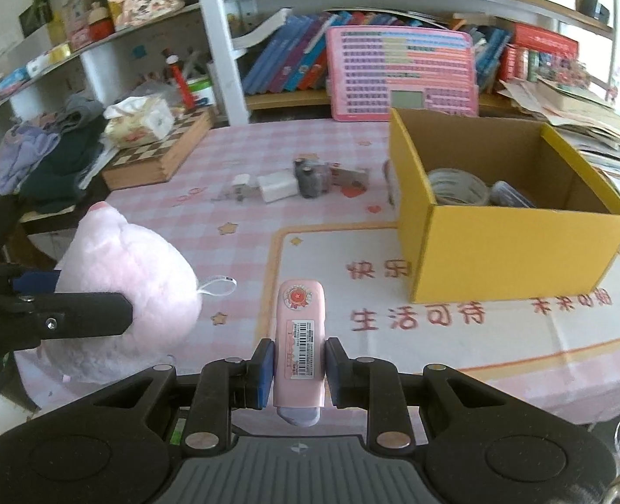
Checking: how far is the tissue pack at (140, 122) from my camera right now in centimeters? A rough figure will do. 52
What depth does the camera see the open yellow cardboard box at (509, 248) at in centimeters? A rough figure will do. 25
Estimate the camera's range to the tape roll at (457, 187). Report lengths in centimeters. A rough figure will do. 41
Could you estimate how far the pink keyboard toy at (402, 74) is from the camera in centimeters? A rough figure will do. 59
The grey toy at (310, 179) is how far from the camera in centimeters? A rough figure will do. 43
